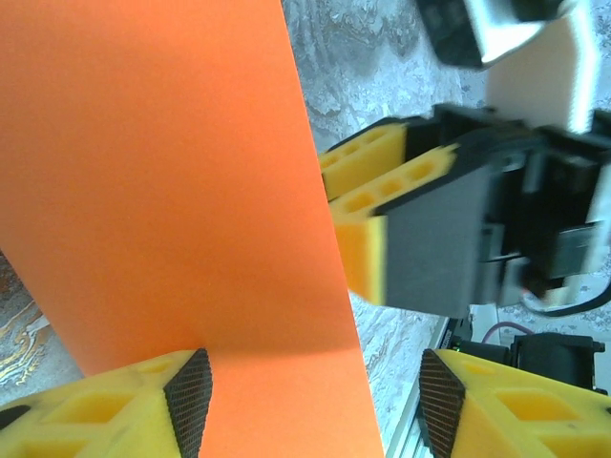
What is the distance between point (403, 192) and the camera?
0.118 m

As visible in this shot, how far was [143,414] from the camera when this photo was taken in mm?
61

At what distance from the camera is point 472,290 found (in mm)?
136

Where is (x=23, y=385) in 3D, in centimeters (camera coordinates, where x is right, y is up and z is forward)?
(-8.4, -4.6, 10.8)

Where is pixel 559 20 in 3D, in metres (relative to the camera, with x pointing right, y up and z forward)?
(0.078, 0.066, 0.116)

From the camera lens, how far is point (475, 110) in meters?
0.155

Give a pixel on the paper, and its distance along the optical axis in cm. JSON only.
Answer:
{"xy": [172, 191], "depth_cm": 7.8}

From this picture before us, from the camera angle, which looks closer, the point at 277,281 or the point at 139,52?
the point at 139,52

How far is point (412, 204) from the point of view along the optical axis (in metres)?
0.114

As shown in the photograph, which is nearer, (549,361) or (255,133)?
(255,133)

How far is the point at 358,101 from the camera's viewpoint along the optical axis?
28.0cm

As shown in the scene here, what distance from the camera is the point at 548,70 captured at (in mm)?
126

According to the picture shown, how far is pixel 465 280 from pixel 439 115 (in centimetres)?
7.4

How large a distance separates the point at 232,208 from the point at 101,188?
1.05 inches

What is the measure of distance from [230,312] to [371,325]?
0.221 m

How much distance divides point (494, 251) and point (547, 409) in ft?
0.244

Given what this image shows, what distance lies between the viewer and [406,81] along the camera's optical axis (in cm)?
36.1

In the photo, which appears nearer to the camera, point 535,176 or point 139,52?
point 139,52
